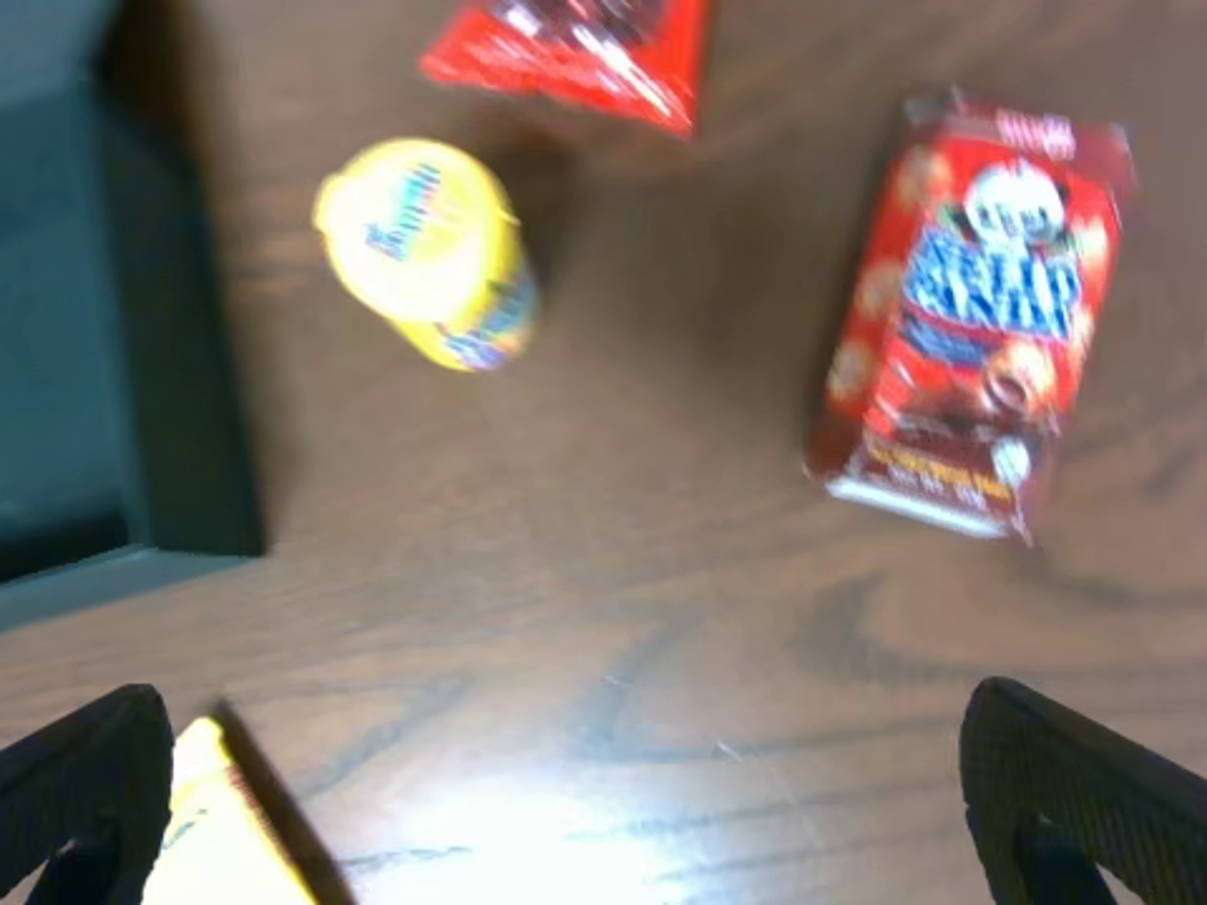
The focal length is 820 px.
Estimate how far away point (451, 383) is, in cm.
33.6
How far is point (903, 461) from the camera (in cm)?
26.7
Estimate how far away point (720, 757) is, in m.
0.298
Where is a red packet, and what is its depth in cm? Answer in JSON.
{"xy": [989, 260], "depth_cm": 27.1}
